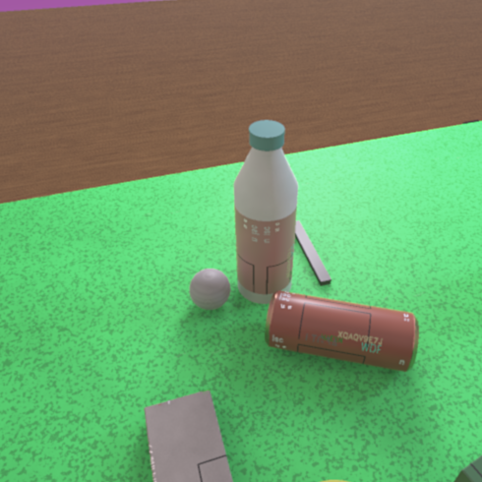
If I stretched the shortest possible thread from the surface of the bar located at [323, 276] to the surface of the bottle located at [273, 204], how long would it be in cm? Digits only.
2.8
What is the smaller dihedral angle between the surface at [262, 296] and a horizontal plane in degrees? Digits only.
90
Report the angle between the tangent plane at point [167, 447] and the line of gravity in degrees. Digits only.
90
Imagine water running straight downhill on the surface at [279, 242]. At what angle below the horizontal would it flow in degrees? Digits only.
90
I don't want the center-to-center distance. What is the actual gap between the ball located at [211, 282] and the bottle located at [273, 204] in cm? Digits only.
1.2
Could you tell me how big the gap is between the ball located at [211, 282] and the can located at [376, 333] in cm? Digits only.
4.7
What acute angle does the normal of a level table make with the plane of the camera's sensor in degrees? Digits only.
42
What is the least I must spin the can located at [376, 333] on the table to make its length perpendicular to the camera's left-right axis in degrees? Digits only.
74
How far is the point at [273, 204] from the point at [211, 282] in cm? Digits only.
11.0
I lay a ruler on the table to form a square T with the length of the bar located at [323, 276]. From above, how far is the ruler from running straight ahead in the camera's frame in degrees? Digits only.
76
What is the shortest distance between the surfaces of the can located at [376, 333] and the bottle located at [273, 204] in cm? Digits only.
1.6
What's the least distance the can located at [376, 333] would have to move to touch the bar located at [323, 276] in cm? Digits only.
5.1
